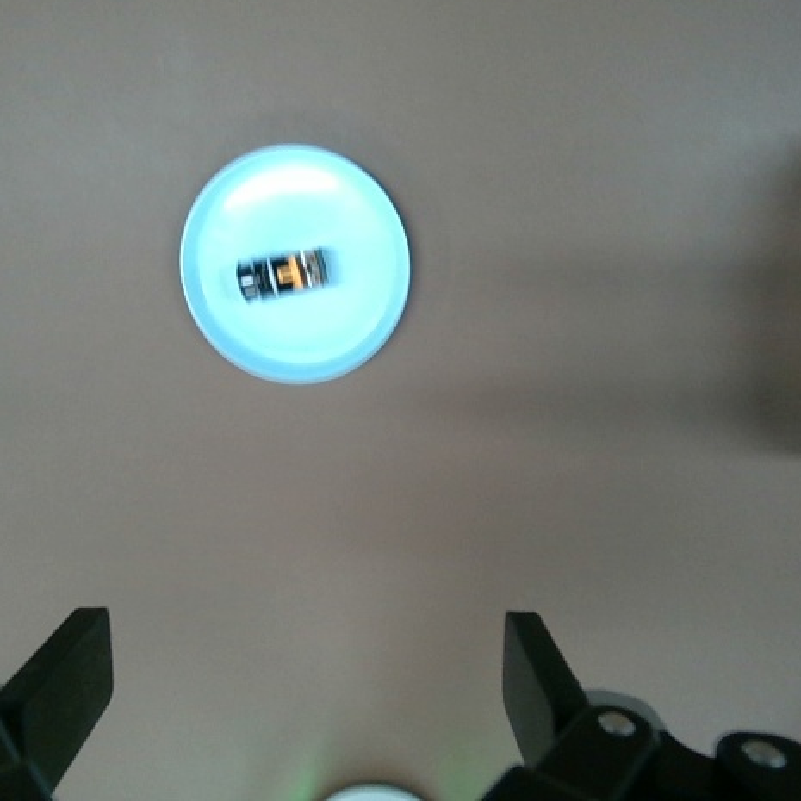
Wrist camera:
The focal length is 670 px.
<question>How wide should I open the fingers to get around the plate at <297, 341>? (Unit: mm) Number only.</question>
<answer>187</answer>
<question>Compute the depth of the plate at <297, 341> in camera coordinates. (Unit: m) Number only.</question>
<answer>0.566</answer>
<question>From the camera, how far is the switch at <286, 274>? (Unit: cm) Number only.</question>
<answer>51.9</answer>
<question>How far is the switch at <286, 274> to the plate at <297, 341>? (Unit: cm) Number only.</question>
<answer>6.7</answer>
